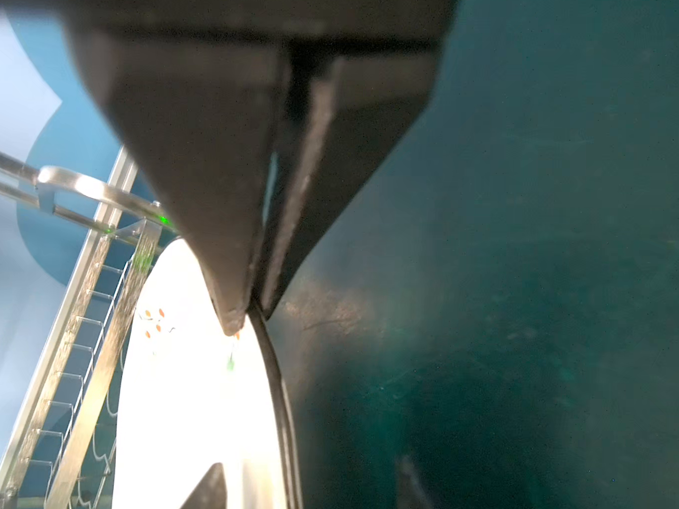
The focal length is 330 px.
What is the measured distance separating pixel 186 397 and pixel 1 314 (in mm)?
438

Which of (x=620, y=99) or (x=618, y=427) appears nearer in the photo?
(x=618, y=427)

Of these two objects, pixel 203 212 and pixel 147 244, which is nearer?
pixel 203 212

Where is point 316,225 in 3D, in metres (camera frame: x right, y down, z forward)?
(-0.005, -0.005, 0.062)

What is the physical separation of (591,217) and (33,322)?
59.6 cm

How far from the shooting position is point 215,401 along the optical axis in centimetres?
13.6

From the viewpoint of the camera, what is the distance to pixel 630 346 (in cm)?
10.1

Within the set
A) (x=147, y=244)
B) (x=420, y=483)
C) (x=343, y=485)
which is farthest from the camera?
(x=147, y=244)

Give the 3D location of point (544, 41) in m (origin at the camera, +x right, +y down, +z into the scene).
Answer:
(0.085, -0.083, 0.159)

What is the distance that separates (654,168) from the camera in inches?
4.50

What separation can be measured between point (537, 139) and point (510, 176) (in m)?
0.016

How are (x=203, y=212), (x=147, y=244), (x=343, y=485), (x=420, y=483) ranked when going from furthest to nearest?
(x=147, y=244) → (x=343, y=485) → (x=420, y=483) → (x=203, y=212)

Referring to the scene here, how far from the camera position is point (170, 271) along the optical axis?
0.554 ft

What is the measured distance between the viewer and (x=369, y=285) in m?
0.174

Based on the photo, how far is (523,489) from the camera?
0.103m

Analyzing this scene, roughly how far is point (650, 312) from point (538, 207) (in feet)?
0.150

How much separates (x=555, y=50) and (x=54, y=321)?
589 millimetres

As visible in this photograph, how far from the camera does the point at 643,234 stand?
0.359ft

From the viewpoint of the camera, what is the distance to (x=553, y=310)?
11.7 cm

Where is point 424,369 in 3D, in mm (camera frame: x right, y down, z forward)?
(34, 45, 138)

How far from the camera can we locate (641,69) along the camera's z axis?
128 mm

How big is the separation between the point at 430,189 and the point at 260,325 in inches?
4.62

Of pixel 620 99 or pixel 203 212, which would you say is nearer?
pixel 203 212
